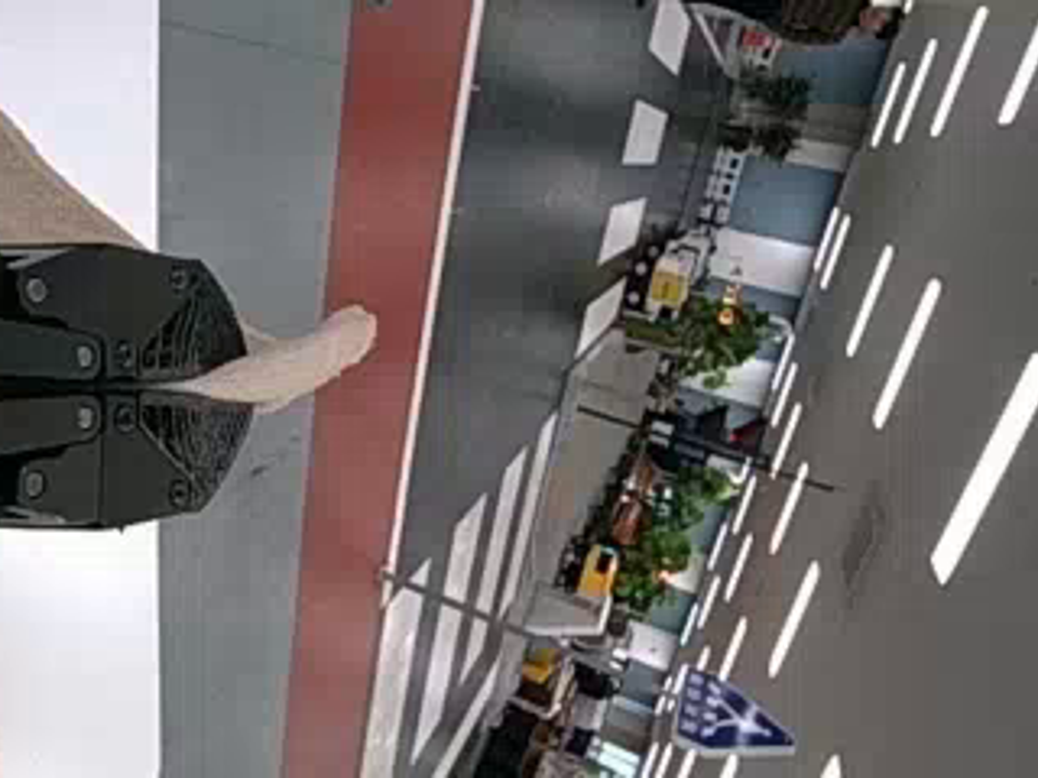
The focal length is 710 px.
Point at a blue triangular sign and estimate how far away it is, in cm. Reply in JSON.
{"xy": [724, 727], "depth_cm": 294.9}
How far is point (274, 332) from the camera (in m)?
2.200
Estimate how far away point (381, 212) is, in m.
2.582
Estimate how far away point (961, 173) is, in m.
5.770
